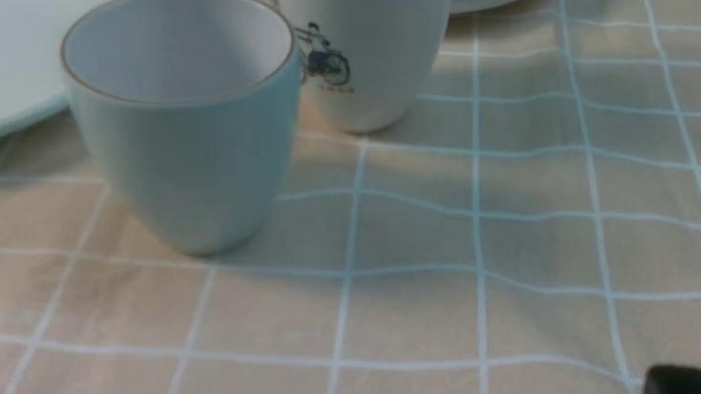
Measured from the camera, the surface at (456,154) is 36 centimeters away.
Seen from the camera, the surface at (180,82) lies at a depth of 32 centimeters.
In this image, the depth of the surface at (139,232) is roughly 33 centimeters.
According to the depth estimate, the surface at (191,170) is 28 centimeters from the camera.
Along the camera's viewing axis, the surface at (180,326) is 30 centimeters out.
